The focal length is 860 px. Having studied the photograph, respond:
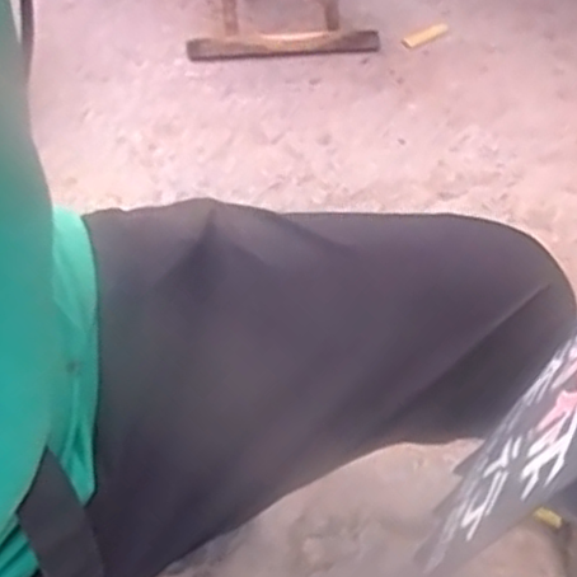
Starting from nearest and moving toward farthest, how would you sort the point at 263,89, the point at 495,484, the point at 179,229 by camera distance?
the point at 495,484, the point at 179,229, the point at 263,89

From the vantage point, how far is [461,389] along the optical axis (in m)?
0.530

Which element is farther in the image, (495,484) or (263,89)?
(263,89)

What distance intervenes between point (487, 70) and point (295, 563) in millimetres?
934

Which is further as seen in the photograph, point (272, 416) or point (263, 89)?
point (263, 89)

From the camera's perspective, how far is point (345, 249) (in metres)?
0.583

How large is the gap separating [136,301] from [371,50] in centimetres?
99.6

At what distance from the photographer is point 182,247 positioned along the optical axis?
1.846ft

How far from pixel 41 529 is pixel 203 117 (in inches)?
37.94

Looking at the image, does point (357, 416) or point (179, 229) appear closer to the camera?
point (357, 416)

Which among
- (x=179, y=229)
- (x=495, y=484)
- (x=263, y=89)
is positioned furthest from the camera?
(x=263, y=89)

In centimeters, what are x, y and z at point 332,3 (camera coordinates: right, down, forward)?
(7.6, -47.5, 146.5)

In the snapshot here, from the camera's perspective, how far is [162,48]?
4.747ft

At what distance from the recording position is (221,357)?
1.747 feet

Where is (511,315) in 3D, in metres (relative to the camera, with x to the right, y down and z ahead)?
(0.152, 0.019, 0.572)

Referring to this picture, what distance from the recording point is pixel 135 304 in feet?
1.771

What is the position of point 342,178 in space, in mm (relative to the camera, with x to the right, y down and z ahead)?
(76, -150, 1191)

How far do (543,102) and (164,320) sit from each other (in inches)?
38.82

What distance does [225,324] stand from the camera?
53.8 centimetres

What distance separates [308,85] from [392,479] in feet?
2.408

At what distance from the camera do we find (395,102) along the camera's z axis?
133.5 cm

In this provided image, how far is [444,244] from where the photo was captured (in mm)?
615

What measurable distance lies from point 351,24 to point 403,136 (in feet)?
0.992
